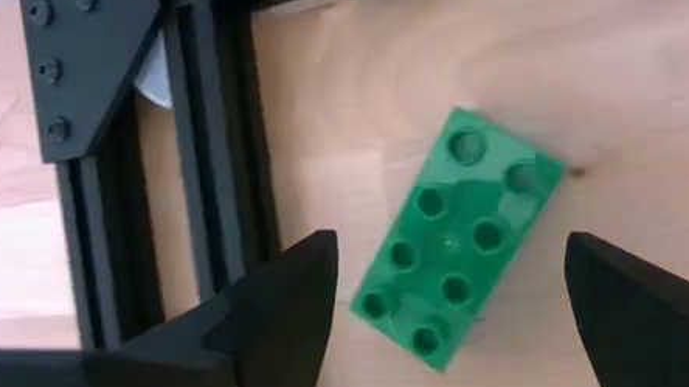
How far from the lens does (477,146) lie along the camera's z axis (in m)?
0.12

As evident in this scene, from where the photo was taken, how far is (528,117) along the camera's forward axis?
13.3 centimetres

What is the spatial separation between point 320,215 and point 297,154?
0.02 metres

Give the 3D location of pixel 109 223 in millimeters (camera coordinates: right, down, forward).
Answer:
(-74, 9, 169)

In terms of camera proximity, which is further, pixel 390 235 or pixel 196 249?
pixel 196 249

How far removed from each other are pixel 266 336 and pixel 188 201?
95 mm

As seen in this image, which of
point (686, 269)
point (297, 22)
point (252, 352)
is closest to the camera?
point (252, 352)

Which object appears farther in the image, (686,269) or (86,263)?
(86,263)

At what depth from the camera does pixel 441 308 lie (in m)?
0.13

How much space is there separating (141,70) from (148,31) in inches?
0.48

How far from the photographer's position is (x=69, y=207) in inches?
6.79

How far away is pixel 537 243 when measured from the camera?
0.442 feet

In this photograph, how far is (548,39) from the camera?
129 mm

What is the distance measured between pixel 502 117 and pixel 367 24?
4.9 cm

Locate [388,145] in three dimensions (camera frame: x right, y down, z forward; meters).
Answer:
(0.014, -0.014, 0.149)

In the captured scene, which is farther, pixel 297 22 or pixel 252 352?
pixel 297 22

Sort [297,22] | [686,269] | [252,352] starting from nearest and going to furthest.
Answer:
[252,352]
[686,269]
[297,22]

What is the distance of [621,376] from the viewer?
7.9 cm

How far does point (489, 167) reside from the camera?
0.12 metres

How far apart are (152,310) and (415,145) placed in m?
0.10

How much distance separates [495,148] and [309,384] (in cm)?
6.8

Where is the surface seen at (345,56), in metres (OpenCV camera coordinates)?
(0.001, -0.042, 0.153)

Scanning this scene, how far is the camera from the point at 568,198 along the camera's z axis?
130 millimetres
